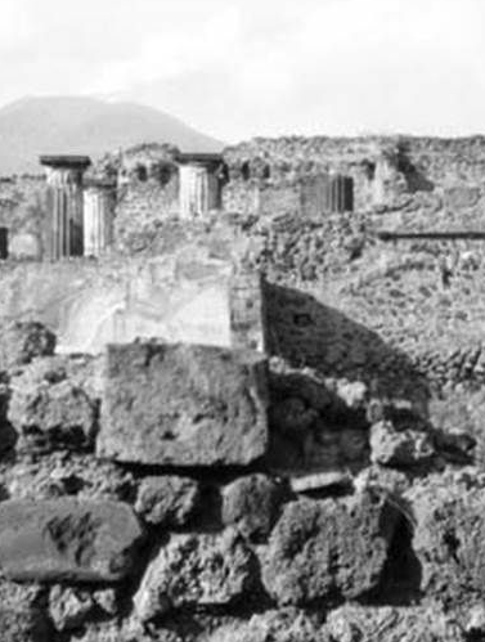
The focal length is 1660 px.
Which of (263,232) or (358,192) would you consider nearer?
(263,232)

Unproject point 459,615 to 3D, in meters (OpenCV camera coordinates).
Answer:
(0.41, 0.56, 3.17)

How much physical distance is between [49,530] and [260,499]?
41cm

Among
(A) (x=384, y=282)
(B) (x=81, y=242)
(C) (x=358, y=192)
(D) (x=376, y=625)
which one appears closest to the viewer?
(D) (x=376, y=625)

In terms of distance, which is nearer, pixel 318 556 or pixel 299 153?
pixel 318 556

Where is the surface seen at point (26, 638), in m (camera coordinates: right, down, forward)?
(-0.41, 0.60, 3.13)

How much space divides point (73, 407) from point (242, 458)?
350 millimetres

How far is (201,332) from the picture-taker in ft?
51.7

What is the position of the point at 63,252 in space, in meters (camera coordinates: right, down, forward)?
(-2.65, -1.01, 24.68)

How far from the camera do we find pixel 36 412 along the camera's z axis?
10.8ft

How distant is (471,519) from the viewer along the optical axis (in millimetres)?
3199

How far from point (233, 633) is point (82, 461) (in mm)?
455

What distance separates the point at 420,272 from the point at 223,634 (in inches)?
520

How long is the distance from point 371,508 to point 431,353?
510 inches

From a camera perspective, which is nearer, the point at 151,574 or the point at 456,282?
the point at 151,574

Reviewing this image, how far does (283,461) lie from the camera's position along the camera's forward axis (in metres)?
3.32

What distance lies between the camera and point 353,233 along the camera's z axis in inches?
641

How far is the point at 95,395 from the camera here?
130 inches

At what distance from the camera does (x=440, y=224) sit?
16224 millimetres

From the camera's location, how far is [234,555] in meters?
3.17

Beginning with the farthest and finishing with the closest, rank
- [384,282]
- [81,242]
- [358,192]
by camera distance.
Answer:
[358,192]
[81,242]
[384,282]

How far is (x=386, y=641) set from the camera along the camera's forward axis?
3.12 metres

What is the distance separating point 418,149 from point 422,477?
27.5 meters
